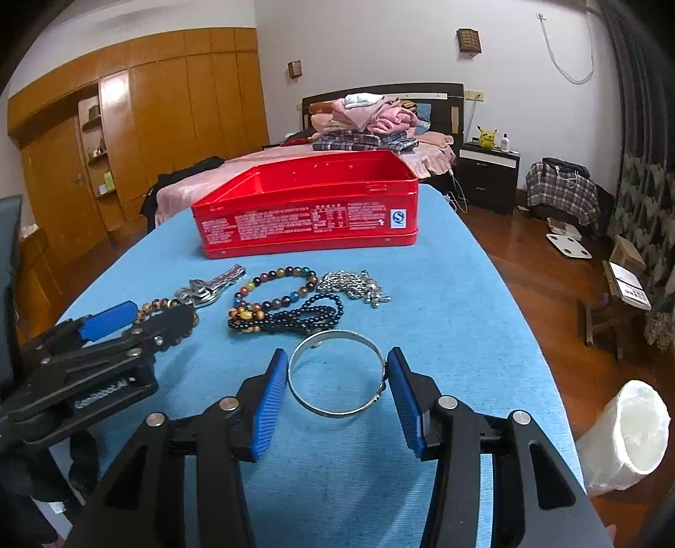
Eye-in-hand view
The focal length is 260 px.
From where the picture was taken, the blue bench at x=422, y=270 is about 22 cm away.
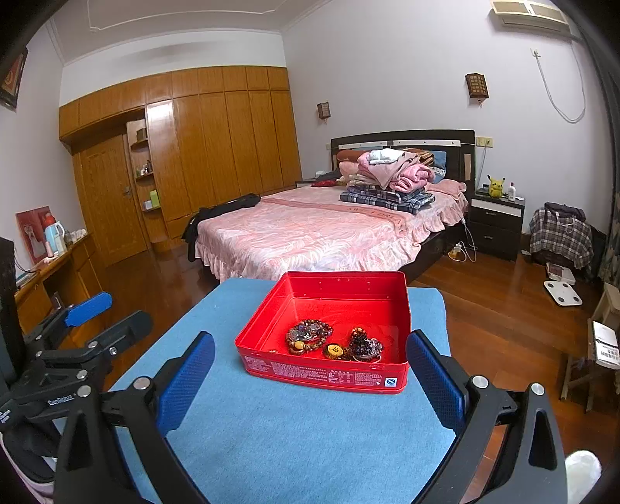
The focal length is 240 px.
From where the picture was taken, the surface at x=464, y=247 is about 164 cm away.
